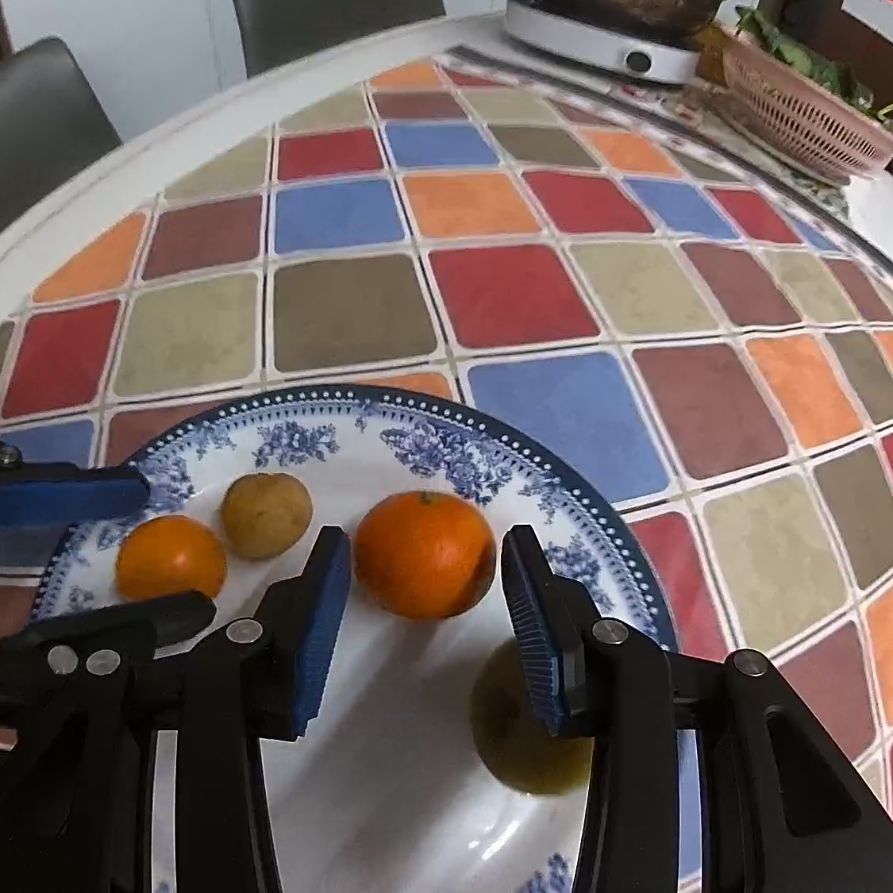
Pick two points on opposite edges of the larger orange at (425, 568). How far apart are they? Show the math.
Actual span ≈ 3.4 cm
Edges: (425, 491), (425, 621)
Span in pixels = 621 - 491 = 130 px
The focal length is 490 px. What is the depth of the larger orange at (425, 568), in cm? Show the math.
Distance from the camera = focal length × actual span / span in pixels = 490 × 3.4 / 130 = 12.8 cm
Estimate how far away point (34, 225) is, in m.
0.256
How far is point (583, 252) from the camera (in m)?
0.242
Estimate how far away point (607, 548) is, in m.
0.145
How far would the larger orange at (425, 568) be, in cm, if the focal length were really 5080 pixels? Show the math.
Distance from the camera = focal length × actual span / span in pixels = 5080 × 3.4 / 130 = 132.9 cm
